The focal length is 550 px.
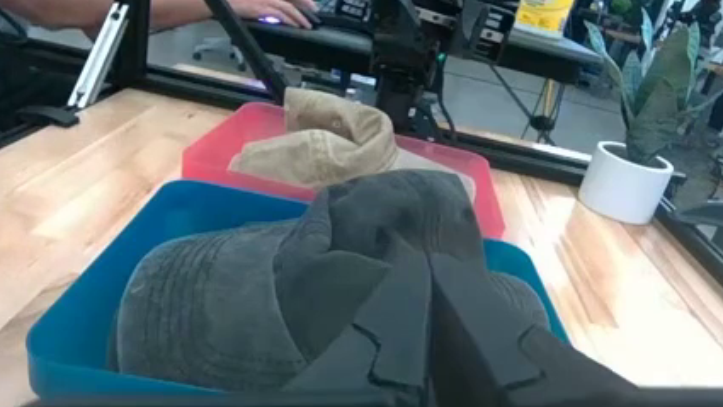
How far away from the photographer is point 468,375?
74 mm

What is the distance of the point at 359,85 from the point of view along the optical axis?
94.3 centimetres

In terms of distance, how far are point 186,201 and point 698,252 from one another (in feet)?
1.833

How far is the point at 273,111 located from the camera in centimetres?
56.4

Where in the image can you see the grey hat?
[296,292]

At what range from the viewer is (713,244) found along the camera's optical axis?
2.037ft

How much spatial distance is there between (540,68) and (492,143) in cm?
33.6

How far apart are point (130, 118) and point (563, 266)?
1.673 ft

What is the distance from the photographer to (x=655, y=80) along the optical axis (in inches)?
23.60

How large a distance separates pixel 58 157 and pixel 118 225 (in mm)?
139

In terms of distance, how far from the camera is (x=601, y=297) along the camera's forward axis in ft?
1.620

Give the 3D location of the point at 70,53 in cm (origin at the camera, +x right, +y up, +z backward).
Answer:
(-40.7, 21.0, -77.1)

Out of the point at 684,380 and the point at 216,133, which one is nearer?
the point at 684,380

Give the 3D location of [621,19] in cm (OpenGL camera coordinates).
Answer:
(206.4, 145.6, -422.4)

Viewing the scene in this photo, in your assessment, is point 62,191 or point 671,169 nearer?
point 62,191

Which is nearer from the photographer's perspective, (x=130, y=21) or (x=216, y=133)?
(x=216, y=133)

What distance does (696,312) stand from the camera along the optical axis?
19.74 inches

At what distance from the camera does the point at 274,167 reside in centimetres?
42.3
